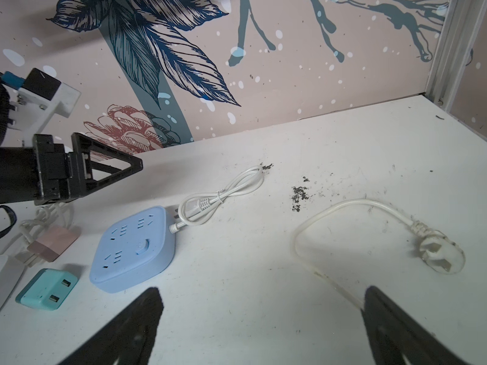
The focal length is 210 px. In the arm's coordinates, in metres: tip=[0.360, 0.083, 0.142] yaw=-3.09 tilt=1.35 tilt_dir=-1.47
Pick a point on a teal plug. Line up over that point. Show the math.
Teal plug: pixel (45, 293)
Going straight down, the gripper lands at: (294, 363)
Offset right in the image: about -0.300 m
Offset up in the image: about 0.075 m
Image right, in the arm's axes = (cos(yaw), sin(yaw)) = (cos(-3.09), sin(-3.09)) = (-0.999, -0.052)
Image up, in the arm's axes = (-sin(yaw), cos(yaw)) = (0.052, -0.999)
Move = offset right * image right + offset up * image up = -0.300 * (-0.999, -0.052) + 0.075 * (0.052, -0.999) = (0.304, -0.059) m
Goal = tip + move = (0.360, 0.083) + (0.304, -0.059) = (0.664, 0.024) m
Length of the move = sqrt(0.304^2 + (-0.059)^2) = 0.310 m
Lined up already (within 0.02 m)? 0.310 >= 0.02, so no
